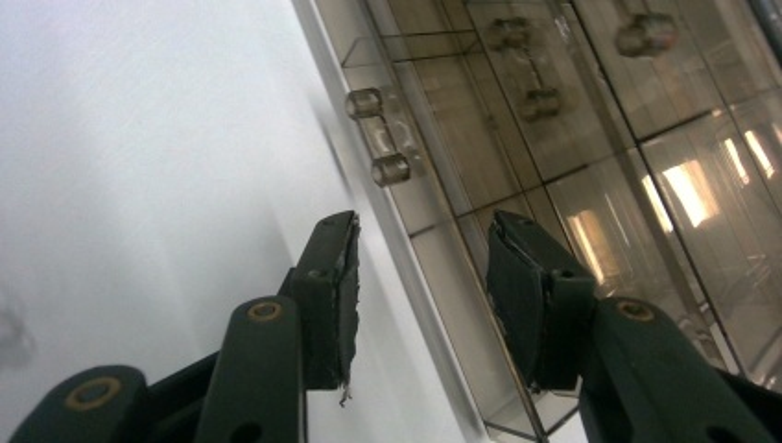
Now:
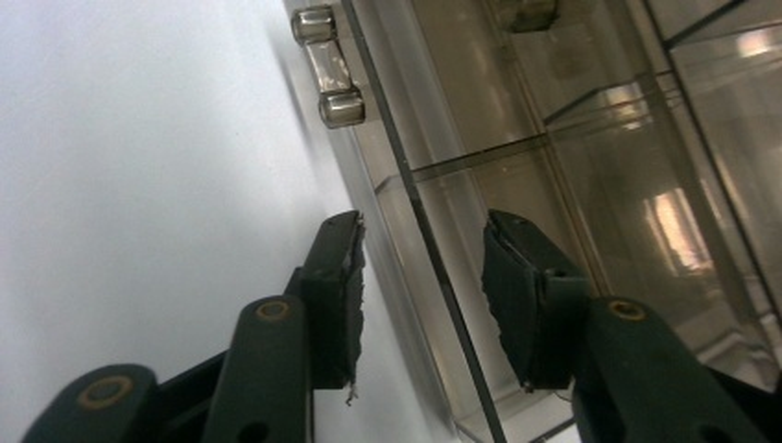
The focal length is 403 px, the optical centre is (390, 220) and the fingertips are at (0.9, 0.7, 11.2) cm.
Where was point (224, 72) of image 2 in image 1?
[278, 137]
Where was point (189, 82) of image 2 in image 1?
[249, 145]
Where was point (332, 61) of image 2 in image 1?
[380, 133]
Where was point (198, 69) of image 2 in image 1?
[256, 134]
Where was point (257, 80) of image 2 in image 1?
[305, 143]
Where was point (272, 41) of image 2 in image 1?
[315, 111]
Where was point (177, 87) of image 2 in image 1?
[240, 150]
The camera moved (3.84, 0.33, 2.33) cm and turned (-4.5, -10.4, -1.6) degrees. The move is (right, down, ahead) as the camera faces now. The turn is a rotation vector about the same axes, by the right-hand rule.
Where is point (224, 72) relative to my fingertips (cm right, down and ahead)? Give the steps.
Match in image 1: (278, 137)
Lens distortion: small
Corrected for the turn = (278, 137) rotated by (4.5, 10.4, 1.6) degrees = (355, 105)
Shift in x = 355 - 224 = 131 px
Pixels from centre = 355 - 390 = -35 px
Depth = (focal length × move right - pixels from centre × move ahead) / shift = (403 × 3.84 - (-35) × 2.33) / 131 = (1547.52 - (-81.55)) / 131 = 1629.07 / 131 = 12.4 cm
Right of the camera = (x - centre x) × depth / focal length = (224 - 390) × 12.4 / 403 = -5.1 cm
Down from the camera = (y - centre y) × depth / focal length = (72 - 220) × 12.4 / 403 = -4.6 cm
Offset = (right, down, depth) - fingertips = (-5.1, -4.6, 12.4) - (0.9, 0.7, 11.2) = (-6.0, -5.3, 1.2) cm
If I closed now, would that point be between the fingertips? no
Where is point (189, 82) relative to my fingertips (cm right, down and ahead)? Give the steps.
Match in image 1: (249, 145)
Lens distortion: small
Corrected for the turn = (249, 145) rotated by (4.5, 10.4, 1.6) degrees = (328, 113)
Shift in x = 328 - 189 = 139 px
Pixels from centre = 328 - 390 = -62 px
Depth = (focal length × move right - pixels from centre × move ahead) / shift = (403 × 3.84 - (-62) × 2.33) / 139 = (1547.52 - (-144.46)) / 139 = 1691.98 / 139 = 12.2 cm
Right of the camera = (x - centre x) × depth / focal length = (189 - 390) × 12.2 / 403 = -6.1 cm
Down from the camera = (y - centre y) × depth / focal length = (82 - 220) × 12.2 / 403 = -4.2 cm
Offset = (right, down, depth) - fingertips = (-6.1, -4.2, 12.2) - (0.9, 0.7, 11.2) = (-7.0, -4.9, 1.0) cm
If I closed now, would that point be between the fingertips? no
